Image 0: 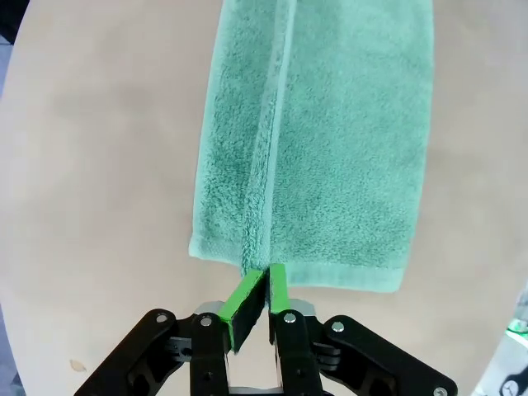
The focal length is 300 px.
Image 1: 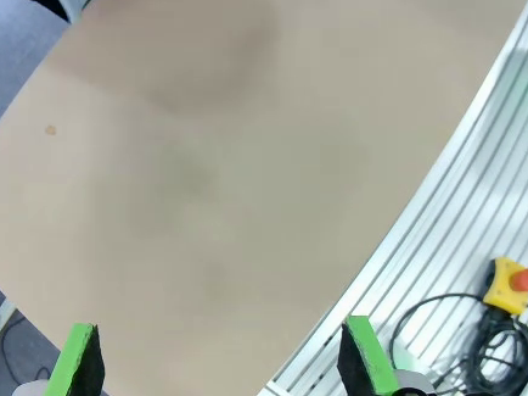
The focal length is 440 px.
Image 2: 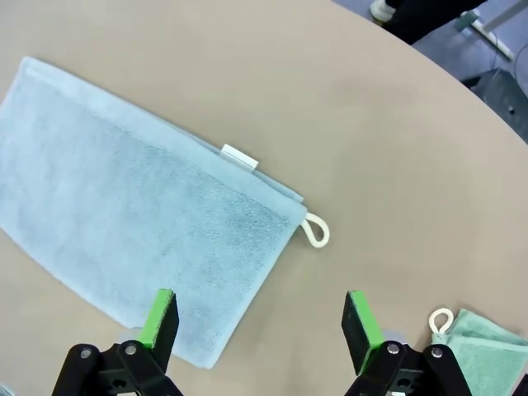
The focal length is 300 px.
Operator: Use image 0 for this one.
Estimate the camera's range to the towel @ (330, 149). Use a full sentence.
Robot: The towel @ (330, 149) has a depth from the camera of 0.204 m.
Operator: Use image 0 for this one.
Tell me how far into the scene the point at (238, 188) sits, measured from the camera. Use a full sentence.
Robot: In camera coordinates, the point at (238, 188) has a depth of 0.208 m.
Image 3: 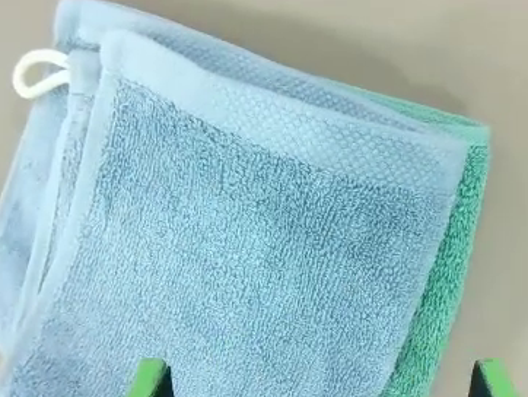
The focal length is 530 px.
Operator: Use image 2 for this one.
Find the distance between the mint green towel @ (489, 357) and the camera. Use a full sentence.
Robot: In camera coordinates, the mint green towel @ (489, 357) has a depth of 0.241 m.
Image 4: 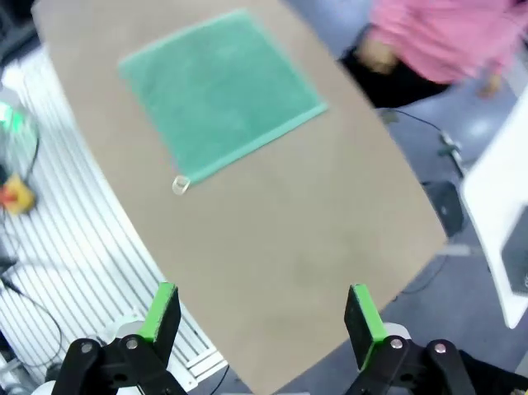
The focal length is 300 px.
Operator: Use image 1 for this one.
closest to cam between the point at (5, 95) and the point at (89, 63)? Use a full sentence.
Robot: Of the two, the point at (5, 95) and the point at (89, 63), the one nearest the camera is the point at (89, 63).
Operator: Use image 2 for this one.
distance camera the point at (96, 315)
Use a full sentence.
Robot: The range from the camera to the point at (96, 315) is 0.240 m.
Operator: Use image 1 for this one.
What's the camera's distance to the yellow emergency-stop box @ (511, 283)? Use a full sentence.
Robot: The camera sees the yellow emergency-stop box @ (511, 283) at a depth of 0.639 m.
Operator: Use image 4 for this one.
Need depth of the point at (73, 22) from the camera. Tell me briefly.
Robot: The point at (73, 22) is at a depth of 0.533 m.
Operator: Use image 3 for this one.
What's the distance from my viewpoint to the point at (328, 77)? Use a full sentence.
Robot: The point at (328, 77) appears at a camera distance of 0.219 m.
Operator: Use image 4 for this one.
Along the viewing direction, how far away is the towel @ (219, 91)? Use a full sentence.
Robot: Looking through the camera, the towel @ (219, 91) is about 0.588 m away.
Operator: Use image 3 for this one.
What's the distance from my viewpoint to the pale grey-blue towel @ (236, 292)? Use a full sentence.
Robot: The depth at the pale grey-blue towel @ (236, 292) is 0.214 m.
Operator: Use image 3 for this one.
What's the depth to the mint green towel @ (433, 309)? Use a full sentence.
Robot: From the lens, the mint green towel @ (433, 309) is about 0.211 m away.
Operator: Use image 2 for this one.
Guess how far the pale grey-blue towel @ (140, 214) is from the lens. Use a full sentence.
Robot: The pale grey-blue towel @ (140, 214) appears at a camera distance of 0.239 m.
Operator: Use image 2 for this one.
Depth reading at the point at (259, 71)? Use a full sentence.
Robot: Along the camera's viewing axis, the point at (259, 71) is 0.240 m out.
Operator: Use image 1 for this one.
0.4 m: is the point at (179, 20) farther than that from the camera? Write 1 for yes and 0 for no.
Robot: 1
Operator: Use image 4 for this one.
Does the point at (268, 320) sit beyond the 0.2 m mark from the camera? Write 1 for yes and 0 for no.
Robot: 1
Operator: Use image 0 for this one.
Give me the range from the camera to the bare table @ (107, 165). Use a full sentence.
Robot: Measured from the camera, the bare table @ (107, 165) is 0.208 m away.
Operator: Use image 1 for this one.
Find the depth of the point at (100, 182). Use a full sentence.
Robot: The point at (100, 182) has a depth from the camera of 0.623 m.
